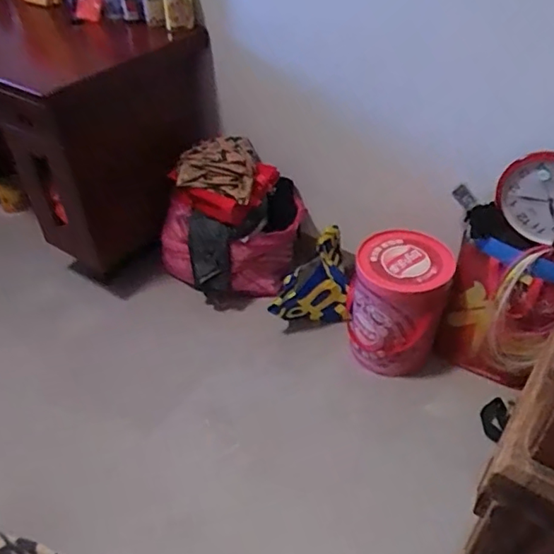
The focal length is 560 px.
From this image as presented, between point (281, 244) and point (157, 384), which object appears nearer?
point (281, 244)

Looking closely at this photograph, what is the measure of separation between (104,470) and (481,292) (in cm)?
156.9

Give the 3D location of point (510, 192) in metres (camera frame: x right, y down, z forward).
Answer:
(0.584, -0.211, 1.390)

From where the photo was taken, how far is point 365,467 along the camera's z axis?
1827 millimetres

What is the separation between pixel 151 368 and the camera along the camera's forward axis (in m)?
2.050

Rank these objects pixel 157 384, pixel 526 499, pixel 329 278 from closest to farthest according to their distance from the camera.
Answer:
1. pixel 526 499
2. pixel 329 278
3. pixel 157 384

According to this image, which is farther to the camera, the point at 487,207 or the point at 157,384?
the point at 157,384

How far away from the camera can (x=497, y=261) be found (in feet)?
4.623

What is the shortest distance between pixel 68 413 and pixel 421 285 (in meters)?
1.497

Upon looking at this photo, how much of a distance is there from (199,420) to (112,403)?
365mm

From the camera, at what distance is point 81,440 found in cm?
217.0

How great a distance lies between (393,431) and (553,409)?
4.801 ft

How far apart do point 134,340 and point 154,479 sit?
51.2cm

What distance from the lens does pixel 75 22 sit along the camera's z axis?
1912 mm

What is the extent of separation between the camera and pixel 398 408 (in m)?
1.806

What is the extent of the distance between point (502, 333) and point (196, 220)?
963 millimetres

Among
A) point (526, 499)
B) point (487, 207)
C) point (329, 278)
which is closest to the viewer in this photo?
point (526, 499)

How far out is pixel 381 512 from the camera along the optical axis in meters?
1.772

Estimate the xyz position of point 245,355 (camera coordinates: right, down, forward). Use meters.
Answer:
(-0.110, 0.272, 1.939)

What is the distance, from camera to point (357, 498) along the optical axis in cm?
179.9

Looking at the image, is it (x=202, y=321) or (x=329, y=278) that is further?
(x=202, y=321)

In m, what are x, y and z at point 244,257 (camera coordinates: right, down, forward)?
(-0.106, -0.062, 1.785)

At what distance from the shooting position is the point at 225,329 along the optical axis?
1921 millimetres
